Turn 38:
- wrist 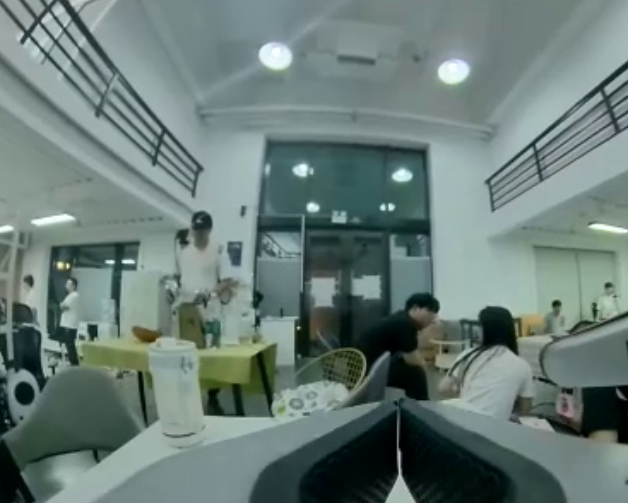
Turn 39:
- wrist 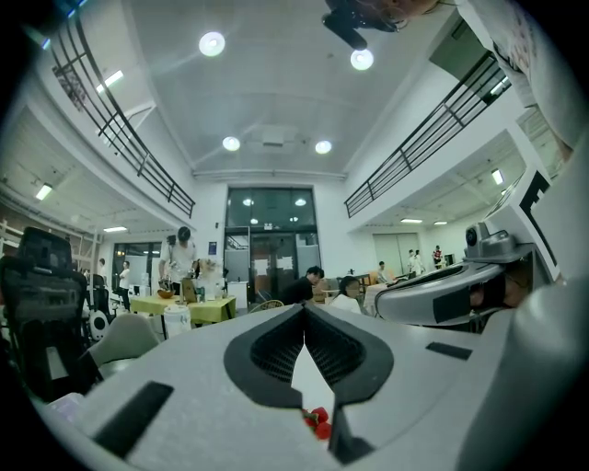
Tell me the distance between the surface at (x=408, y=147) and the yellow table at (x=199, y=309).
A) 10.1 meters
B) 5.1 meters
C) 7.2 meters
B
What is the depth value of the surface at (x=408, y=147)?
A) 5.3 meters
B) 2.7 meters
B
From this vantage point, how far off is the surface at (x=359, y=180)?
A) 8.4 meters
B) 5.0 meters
B
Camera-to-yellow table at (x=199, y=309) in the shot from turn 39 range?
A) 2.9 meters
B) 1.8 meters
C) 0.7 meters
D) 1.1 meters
D
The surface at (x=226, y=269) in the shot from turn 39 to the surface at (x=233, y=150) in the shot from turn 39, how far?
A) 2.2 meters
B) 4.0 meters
B
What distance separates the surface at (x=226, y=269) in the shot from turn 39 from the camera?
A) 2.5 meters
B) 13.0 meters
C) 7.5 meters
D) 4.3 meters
D
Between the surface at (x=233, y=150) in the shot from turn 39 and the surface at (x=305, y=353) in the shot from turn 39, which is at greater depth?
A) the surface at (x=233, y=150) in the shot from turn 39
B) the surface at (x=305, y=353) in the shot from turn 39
A
